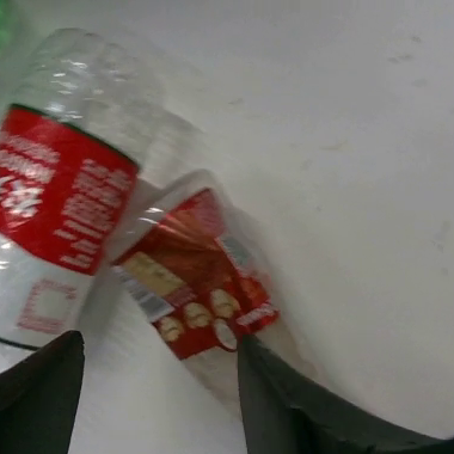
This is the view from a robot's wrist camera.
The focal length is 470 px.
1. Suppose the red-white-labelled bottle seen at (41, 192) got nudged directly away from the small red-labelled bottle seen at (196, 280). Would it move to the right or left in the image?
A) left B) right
A
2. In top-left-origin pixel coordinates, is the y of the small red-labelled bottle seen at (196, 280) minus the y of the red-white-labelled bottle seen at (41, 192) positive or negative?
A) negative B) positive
B
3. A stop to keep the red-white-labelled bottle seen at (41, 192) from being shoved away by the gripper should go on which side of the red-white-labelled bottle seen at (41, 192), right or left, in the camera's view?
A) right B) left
B
